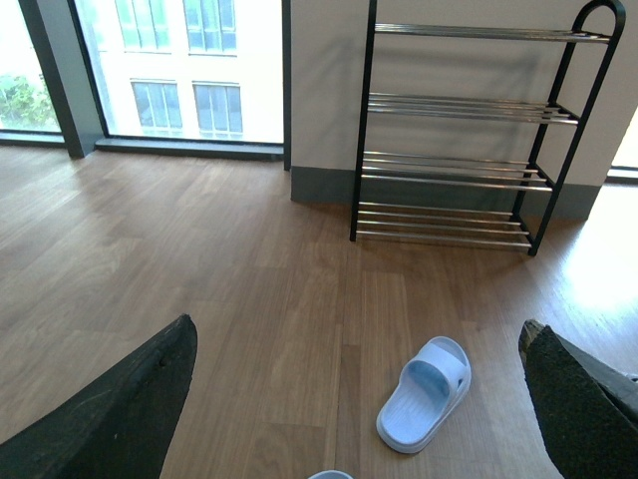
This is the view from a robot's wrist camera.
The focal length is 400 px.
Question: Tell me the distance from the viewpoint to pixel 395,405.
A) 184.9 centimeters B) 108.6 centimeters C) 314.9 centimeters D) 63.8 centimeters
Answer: D)

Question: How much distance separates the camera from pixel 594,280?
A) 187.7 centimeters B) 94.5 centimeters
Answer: B)

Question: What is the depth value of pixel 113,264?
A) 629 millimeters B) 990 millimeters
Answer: B)

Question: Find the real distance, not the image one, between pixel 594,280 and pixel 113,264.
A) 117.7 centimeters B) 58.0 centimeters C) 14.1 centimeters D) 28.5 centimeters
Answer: A)

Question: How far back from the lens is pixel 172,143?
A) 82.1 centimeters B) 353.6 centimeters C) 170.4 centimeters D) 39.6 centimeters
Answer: C)

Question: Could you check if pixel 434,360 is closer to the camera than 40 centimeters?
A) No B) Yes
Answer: A)

